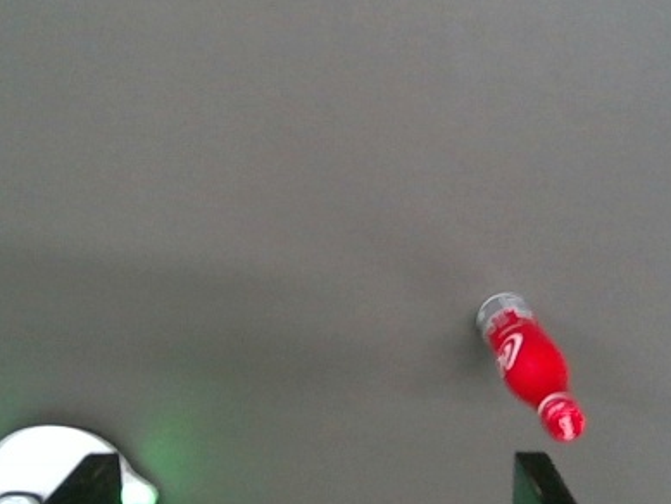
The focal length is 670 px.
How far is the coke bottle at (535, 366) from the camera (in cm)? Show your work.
Physical size ≈ 4.9 cm
Edges: (507, 386), (558, 350)
Size in pixels = √((558 - 507)² + (386 - 350)²) = 62 px
Depth = focal length × physical size / size in pixels = 670 × 4.9 / 62 = 53.0 cm
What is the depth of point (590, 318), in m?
0.639
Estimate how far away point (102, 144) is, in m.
0.564
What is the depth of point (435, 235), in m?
0.604
